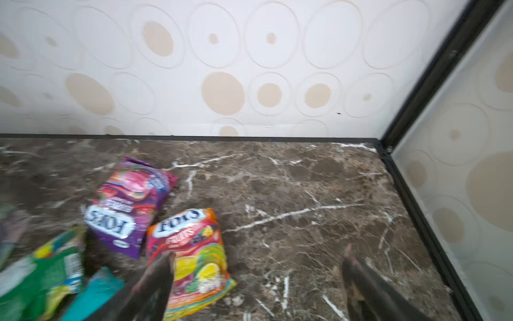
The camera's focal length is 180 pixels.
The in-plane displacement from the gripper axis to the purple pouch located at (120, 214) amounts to 237 millimetres to the left and 131 millimetres down.
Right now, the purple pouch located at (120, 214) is 321 millimetres from the gripper tips.
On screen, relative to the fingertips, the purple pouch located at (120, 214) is higher.
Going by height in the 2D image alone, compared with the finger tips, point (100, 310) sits lower.
